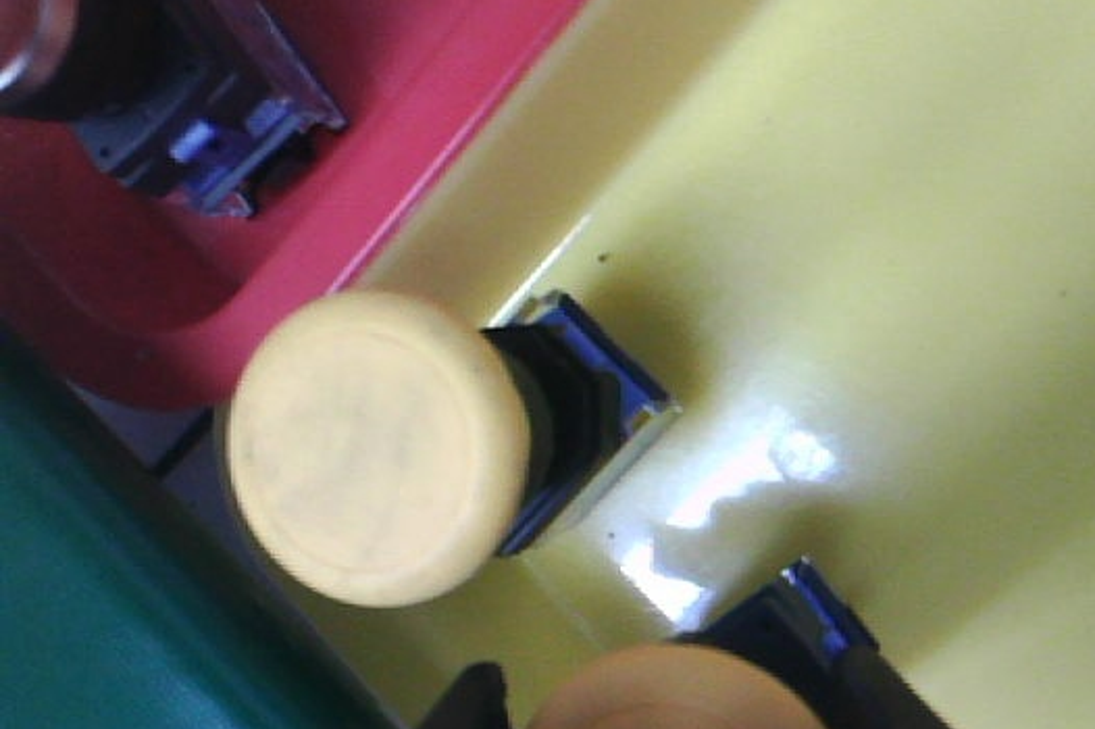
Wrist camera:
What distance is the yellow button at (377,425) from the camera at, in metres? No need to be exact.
0.12 m
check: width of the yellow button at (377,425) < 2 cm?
no
